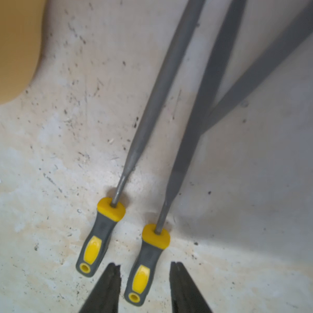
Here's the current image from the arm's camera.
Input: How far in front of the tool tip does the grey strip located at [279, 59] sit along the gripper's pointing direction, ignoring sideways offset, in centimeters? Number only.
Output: 1.2
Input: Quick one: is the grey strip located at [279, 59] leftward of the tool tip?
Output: No.
